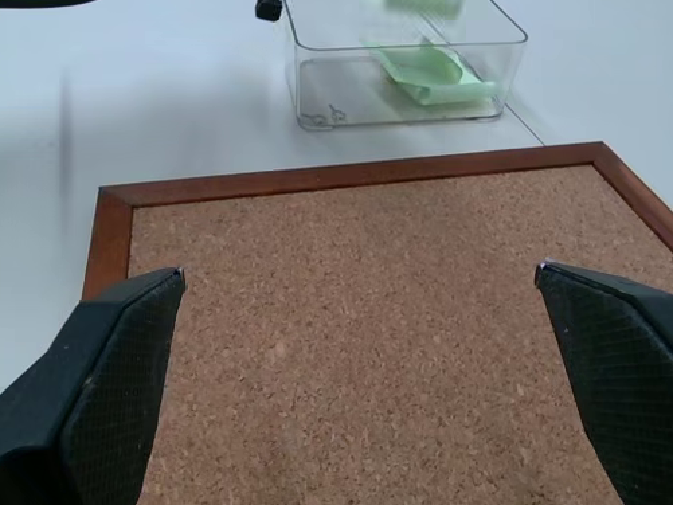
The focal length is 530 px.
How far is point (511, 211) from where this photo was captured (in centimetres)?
29.3

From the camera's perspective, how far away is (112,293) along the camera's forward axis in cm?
8.0

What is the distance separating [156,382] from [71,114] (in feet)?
1.047

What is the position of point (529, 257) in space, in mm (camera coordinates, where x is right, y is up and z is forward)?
(96, -2, 268)

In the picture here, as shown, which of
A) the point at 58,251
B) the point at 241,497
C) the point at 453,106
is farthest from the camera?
the point at 453,106

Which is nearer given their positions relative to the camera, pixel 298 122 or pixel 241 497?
pixel 241 497

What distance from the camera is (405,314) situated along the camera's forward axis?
0.788 ft

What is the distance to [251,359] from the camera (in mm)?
221

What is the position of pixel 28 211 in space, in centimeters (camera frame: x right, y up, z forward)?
(-16.8, 2.2, 27.8)

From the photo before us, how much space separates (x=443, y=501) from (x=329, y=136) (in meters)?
0.230

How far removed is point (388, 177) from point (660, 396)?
244 mm

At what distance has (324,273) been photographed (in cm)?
25.7

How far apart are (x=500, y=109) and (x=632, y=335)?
0.329 metres

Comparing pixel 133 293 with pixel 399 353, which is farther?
pixel 399 353

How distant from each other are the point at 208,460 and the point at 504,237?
7.06 inches

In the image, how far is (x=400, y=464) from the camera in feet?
0.632

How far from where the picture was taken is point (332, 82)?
13.73 inches

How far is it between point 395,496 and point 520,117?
11.22 inches

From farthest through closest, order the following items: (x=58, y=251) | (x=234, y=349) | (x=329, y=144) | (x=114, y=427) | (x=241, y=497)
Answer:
(x=329, y=144) > (x=58, y=251) > (x=234, y=349) > (x=241, y=497) > (x=114, y=427)

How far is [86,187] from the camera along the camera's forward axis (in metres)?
0.292

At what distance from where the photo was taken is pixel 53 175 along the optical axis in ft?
0.979

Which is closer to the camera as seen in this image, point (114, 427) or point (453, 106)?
point (114, 427)

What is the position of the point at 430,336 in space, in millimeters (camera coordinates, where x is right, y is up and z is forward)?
(40, -36, 232)
